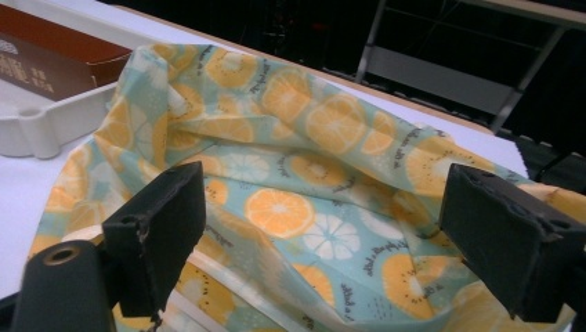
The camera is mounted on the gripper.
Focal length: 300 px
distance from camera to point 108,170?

about 181 millimeters

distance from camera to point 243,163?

about 254 millimeters

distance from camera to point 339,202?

about 243 millimeters

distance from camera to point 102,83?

about 253 millimeters

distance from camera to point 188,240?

about 82 millimeters

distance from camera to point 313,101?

about 246 millimeters

